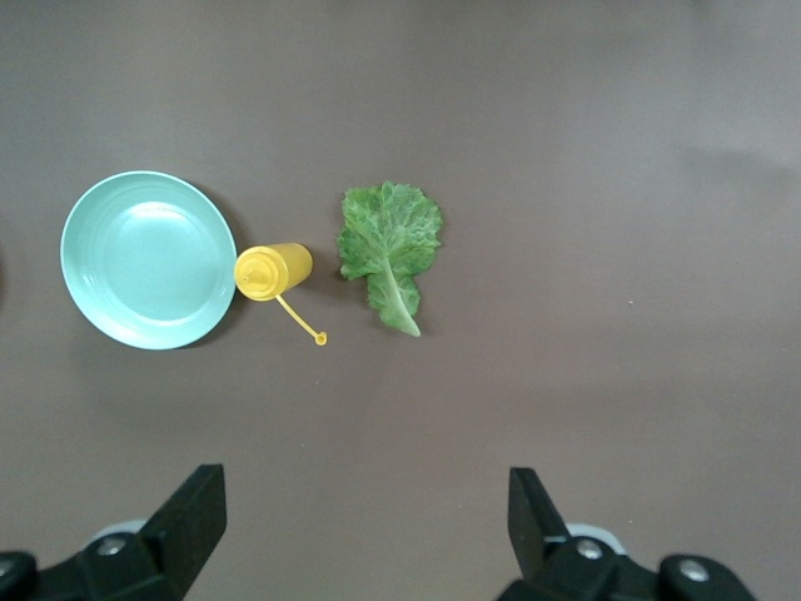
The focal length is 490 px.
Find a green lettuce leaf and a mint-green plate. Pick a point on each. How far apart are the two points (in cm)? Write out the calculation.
Green lettuce leaf: pixel (388, 243), depth ≈ 53.1 cm
Mint-green plate: pixel (148, 251), depth ≈ 55.2 cm
Offset across the image ≈ 27.7 cm
Depth offset = 55.2 − 53.1 = 2.1 cm
Total distance = √(offset across the image² + depth offset²) = √(27.7² + 2.1²) = 27.8 cm
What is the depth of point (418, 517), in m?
0.606
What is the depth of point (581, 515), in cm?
60.2
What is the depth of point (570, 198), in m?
0.540
